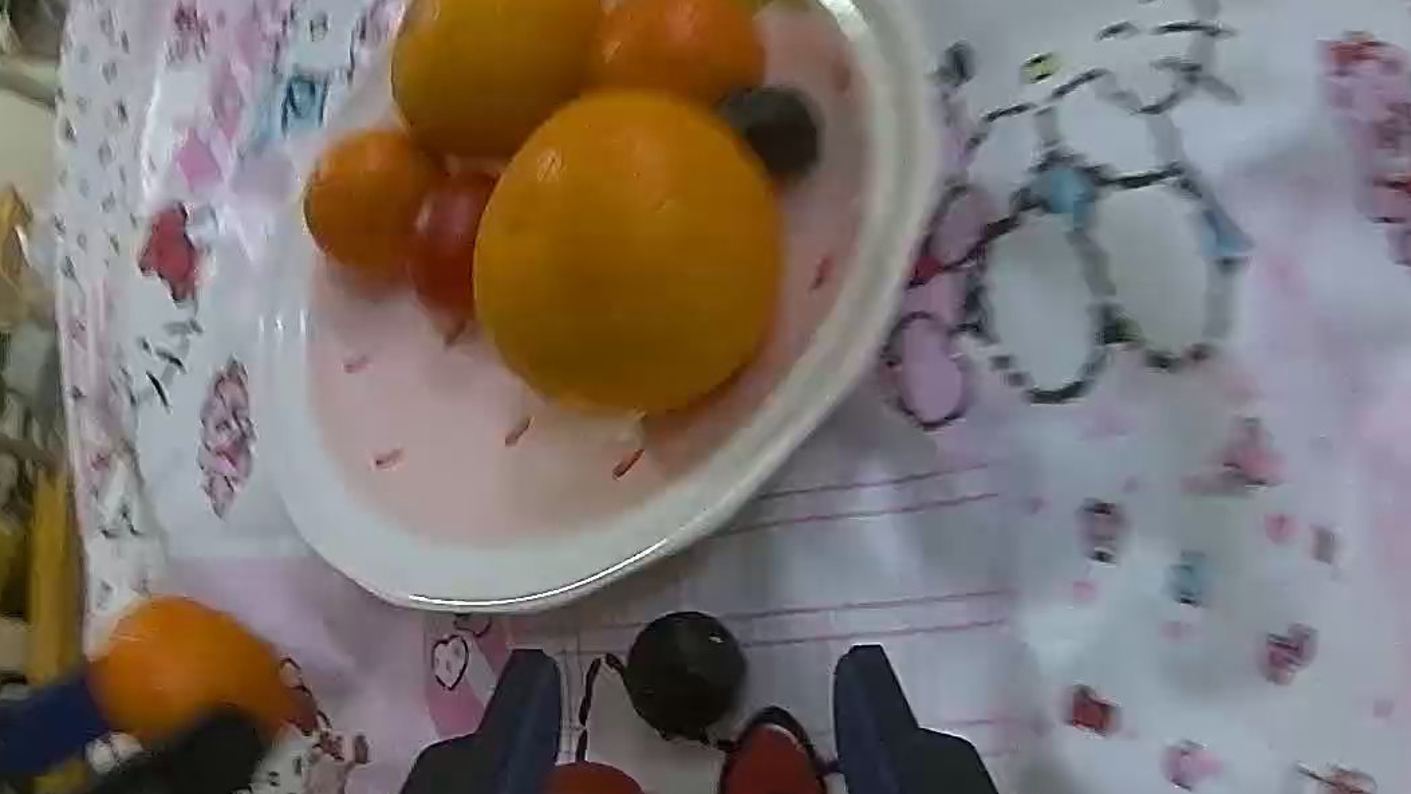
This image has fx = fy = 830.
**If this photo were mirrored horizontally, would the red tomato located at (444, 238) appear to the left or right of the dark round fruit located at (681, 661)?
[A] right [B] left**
A

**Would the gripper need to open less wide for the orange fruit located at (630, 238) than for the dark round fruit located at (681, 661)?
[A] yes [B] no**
B

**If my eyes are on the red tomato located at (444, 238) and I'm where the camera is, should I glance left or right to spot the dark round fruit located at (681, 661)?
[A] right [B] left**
A

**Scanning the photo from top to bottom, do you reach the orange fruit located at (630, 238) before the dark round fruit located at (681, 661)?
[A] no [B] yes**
B

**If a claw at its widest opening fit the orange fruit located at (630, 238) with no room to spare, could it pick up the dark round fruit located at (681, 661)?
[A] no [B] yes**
B

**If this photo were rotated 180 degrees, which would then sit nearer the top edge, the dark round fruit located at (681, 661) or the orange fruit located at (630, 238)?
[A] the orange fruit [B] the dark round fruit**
B

